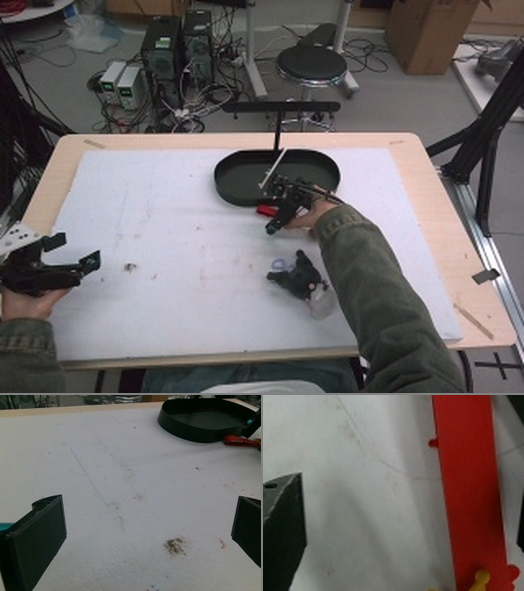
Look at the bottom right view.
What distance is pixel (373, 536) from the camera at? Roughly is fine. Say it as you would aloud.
eleven centimetres
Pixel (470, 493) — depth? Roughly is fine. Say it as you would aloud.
ten centimetres
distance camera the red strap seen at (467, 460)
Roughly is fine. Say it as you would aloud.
ten centimetres
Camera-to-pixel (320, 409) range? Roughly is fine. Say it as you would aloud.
eleven centimetres
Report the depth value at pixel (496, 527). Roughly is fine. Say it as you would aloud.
eleven centimetres
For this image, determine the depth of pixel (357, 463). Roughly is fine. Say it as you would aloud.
eleven centimetres
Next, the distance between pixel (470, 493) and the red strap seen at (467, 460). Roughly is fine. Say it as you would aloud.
one centimetre
